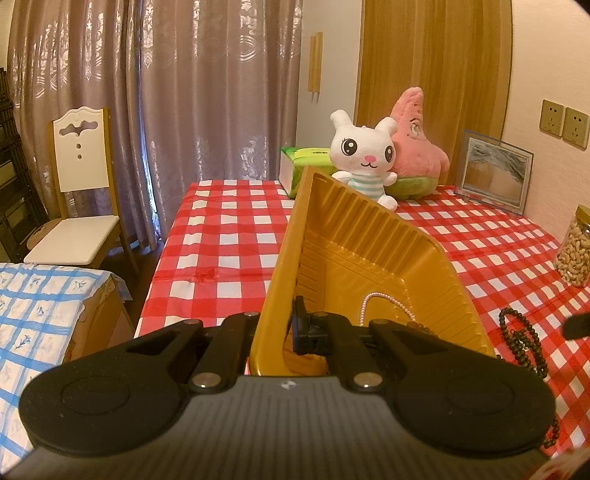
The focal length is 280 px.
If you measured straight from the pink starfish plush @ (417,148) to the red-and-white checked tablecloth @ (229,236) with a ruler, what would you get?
Going straight from the pink starfish plush @ (417,148) to the red-and-white checked tablecloth @ (229,236) covers 40.4 centimetres.

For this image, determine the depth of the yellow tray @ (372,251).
The yellow tray @ (372,251) has a depth from the camera of 33.2 centimetres.

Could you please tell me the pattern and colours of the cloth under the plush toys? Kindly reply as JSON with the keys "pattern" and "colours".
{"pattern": "checked", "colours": ["red", "white"]}

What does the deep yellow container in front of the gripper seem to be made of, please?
It appears to be plastic.

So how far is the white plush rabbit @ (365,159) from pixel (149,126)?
The estimated distance from pixel (149,126) to the white plush rabbit @ (365,159) is 124.9 centimetres.

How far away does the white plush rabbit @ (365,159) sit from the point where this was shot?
The estimated depth of the white plush rabbit @ (365,159) from the camera is 44.1 centimetres.

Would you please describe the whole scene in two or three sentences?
A black gripper is in front of a deep yellow container on a table covered with a cloth. Two plush toys, a picture frame, a string of dark beads and a jar are also on the table. Behind it are long curtains, a chair and a wood-coloured panel.

